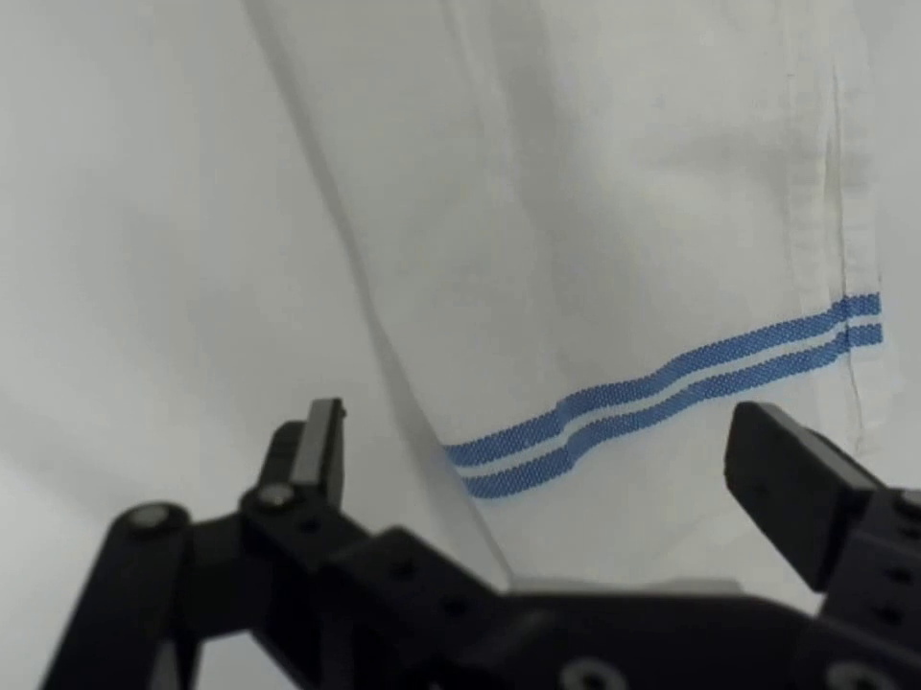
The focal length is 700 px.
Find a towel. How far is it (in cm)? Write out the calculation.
Pixel: (649, 192)
Edge pixels: (371, 301), (880, 301)
Size in pixels = 880 - 371 = 509 px
True size: about 21.7 cm
Distance = focal length * true size / size in pixels = 700 * 21.7 / 509 = 29.8 cm
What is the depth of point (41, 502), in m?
0.289
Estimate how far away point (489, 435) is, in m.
0.296
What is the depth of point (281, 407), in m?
0.289
